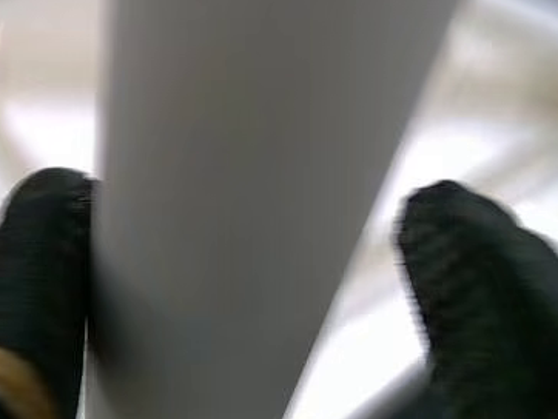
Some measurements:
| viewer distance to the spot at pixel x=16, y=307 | 62 mm |
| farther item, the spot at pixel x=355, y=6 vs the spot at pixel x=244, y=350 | the spot at pixel x=244, y=350 |
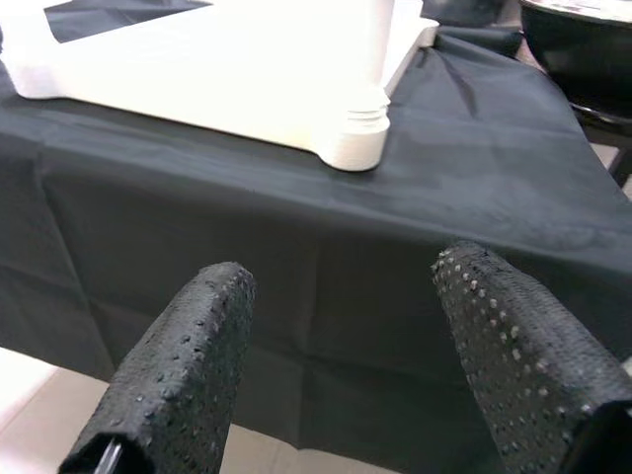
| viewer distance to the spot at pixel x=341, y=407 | 452 mm |
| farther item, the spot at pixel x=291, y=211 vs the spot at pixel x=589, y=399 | the spot at pixel x=291, y=211 |
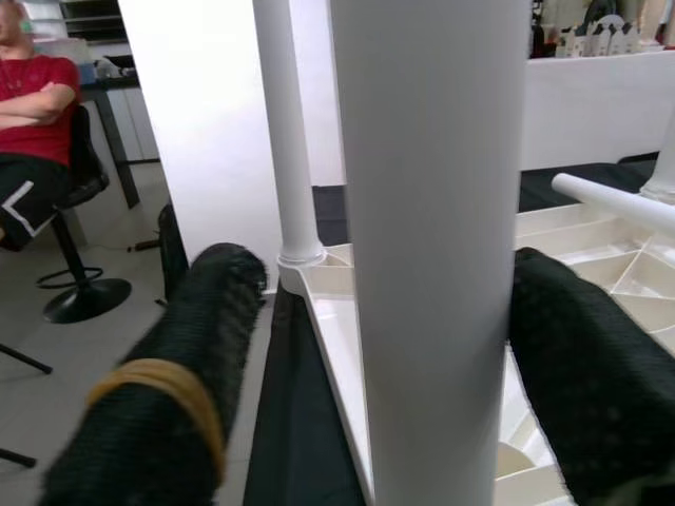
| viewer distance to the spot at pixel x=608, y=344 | 64 mm |
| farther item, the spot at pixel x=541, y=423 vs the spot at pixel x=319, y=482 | the spot at pixel x=319, y=482 |
